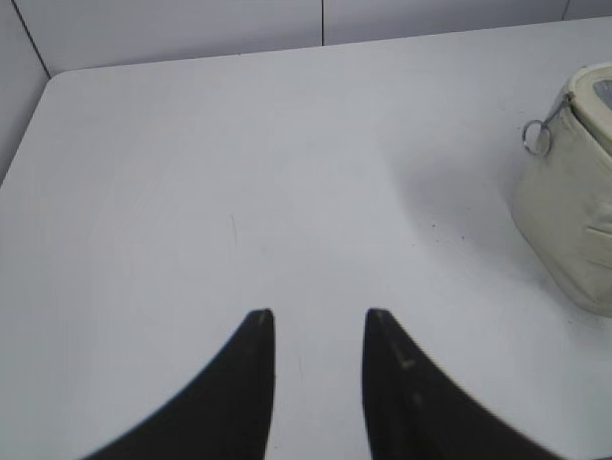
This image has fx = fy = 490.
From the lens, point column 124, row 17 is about 634 mm away.
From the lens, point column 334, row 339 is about 396 mm away.
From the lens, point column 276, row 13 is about 662 mm away.
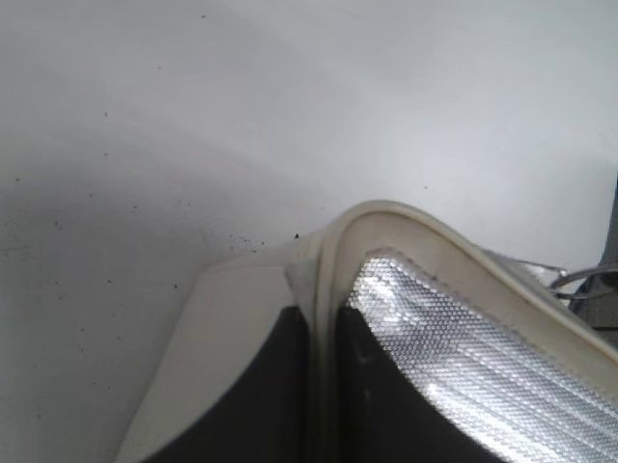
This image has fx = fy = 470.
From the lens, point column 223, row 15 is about 268 mm away.
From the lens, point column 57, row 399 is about 208 mm away.
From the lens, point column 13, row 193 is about 217 mm away.
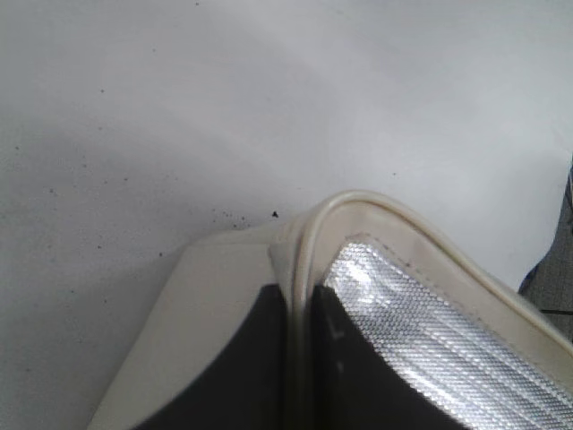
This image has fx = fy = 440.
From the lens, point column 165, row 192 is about 240 mm away.
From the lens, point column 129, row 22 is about 244 mm away.
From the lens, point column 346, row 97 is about 295 mm away.
